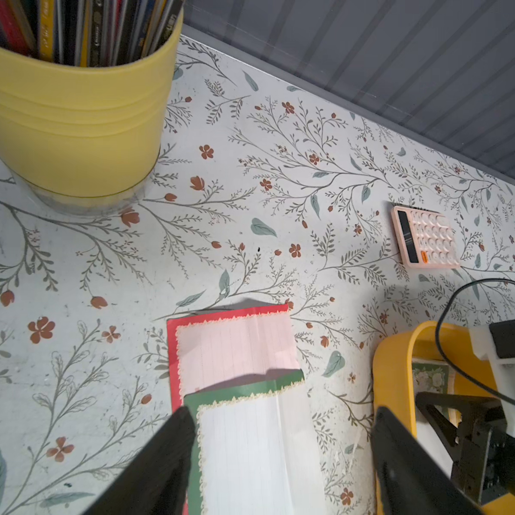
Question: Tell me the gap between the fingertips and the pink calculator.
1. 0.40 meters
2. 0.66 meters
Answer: 1

